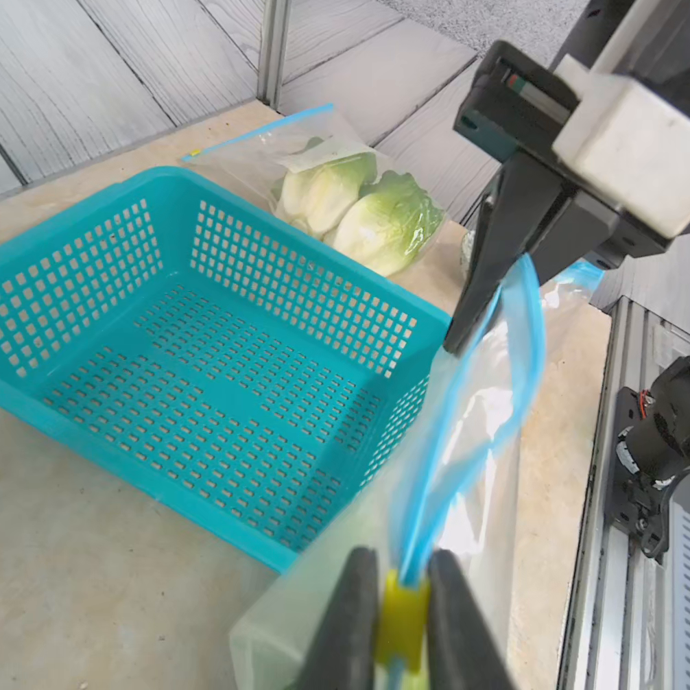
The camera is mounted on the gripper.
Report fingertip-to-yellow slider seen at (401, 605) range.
1.3 centimeters
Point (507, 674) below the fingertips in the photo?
yes
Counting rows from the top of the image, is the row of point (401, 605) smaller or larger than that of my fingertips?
larger
